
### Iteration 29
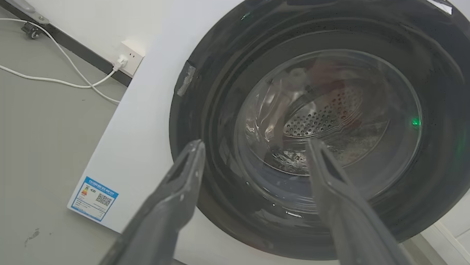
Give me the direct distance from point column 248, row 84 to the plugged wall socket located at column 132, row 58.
approximately 85.0 cm

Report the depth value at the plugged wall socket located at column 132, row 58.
approximately 108.0 cm

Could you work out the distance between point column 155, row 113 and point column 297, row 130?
approximately 24.8 cm

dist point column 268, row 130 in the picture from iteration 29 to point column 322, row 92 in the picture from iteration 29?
approximately 11.8 cm

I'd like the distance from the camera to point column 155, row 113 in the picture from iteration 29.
approximately 43.8 cm


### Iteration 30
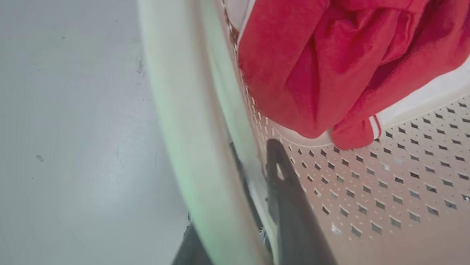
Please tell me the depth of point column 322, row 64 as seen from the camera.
approximately 18.4 cm

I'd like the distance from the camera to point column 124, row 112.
approximately 35.6 cm

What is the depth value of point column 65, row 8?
approximately 33.9 cm

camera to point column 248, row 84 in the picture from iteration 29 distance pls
approximately 38.6 cm

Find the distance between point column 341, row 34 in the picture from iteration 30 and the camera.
approximately 17.6 cm

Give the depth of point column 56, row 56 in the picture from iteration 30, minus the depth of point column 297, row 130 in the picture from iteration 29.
-12.7 cm

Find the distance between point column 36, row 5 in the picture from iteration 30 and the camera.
approximately 34.4 cm

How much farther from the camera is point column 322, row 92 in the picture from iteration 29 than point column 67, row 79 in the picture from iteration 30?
7.8 cm

